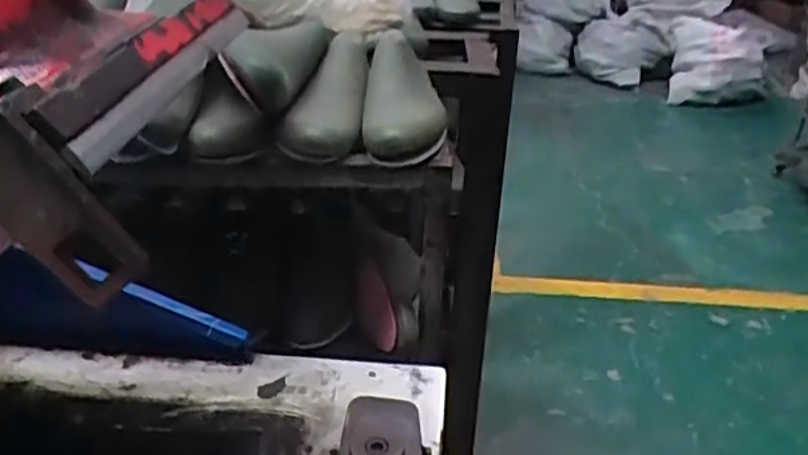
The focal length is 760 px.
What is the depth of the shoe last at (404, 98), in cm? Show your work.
Endpoints: (397, 30), (397, 167)
Real span ≈ 15.7 cm
Span in the image = 167 − 30 = 137 px
Distance from the camera = focal length × real span ÷ span in the image = 760 × 15.7 ÷ 137 = 87.1 cm
